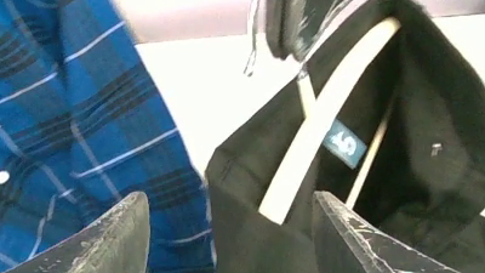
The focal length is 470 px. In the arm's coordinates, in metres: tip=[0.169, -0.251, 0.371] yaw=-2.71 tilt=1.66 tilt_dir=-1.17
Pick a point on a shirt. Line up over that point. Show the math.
Shirt: at (7, 114)
Where the gripper would land: (263, 264)
Offset right in the picture ≈ -0.285 m
Offset up in the picture ≈ 0.277 m
Picture right, in the arm's axes = (cos(yaw), sin(yaw)) = (cos(-2.71), sin(-2.71)) = (-0.908, -0.418)
Picture up, in the arm's axes = (-sin(yaw), cos(yaw)) = (0.418, -0.908)
Move = offset right * picture right + offset up * picture up = -0.285 * (-0.908, -0.418) + 0.277 * (0.418, -0.908) = (0.375, -0.132) m
New position = tip + move = (0.169, -0.251) + (0.375, -0.132) = (0.544, -0.383) m
Length of the move = sqrt(0.375^2 + (-0.132)^2) = 0.398 m
Lined up before moving (within 0.02 m)? 0.398 >= 0.02, so no
